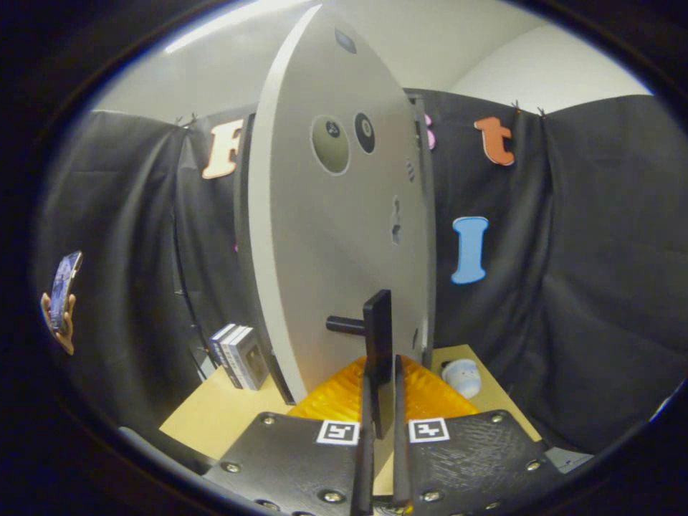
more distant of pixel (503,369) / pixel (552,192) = Pixel (503,369).
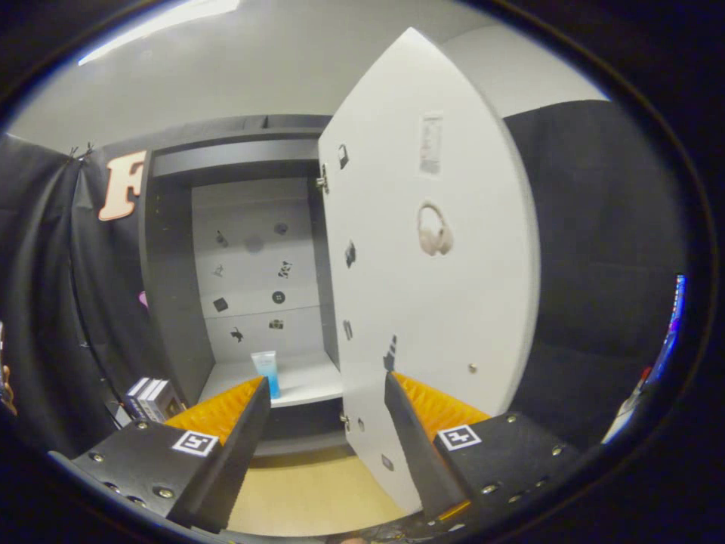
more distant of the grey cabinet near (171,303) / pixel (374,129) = The grey cabinet near (171,303).
